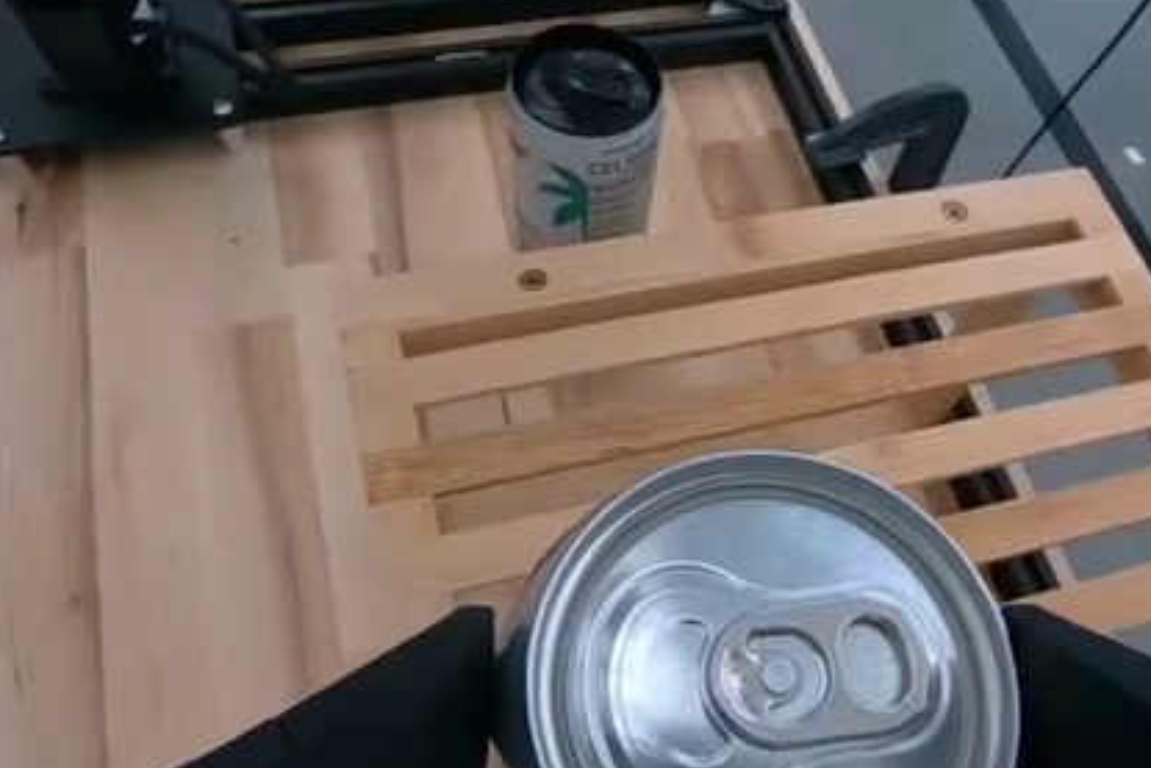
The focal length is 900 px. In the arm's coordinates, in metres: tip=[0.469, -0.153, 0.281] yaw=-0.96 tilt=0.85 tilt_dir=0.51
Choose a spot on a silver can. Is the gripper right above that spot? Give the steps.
Silver can: at (758, 691)
Spot straight below the gripper: (760, 638)
Offset right in the image ≈ -0.003 m
Offset up in the image ≈ -0.010 m
Image right, in the arm's axes = (cos(yaw), sin(yaw)) = (cos(-0.96), sin(-0.96)) = (0.574, -0.819)
Image up, in the arm's axes = (-sin(yaw), cos(yaw)) = (0.819, 0.574)
Move = offset right × image right + offset up × image up = -0.003 × (0.574, -0.819) + (-0.010) × (0.819, 0.574) = (-0.010, -0.003) m
Target = tip + move = (0.469, -0.153) + (-0.010, -0.003) = (0.459, -0.156) m
Length of the move = √((-0.010)² + (-0.003)²) = 0.010 m
Lined up (within 0.02 m)? 0.010 < 0.02, so yes
